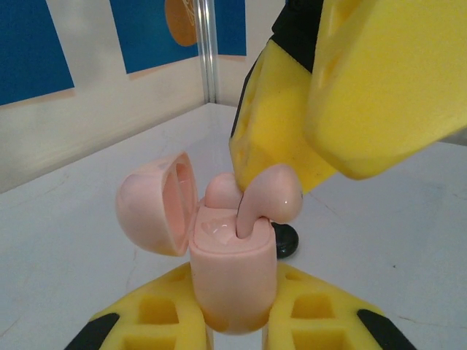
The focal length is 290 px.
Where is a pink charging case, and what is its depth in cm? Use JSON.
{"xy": [161, 215], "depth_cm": 6.2}
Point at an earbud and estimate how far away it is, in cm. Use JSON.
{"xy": [273, 196], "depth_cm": 7.0}
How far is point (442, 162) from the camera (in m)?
0.481
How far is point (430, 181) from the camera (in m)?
0.437
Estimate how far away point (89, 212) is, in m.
0.416
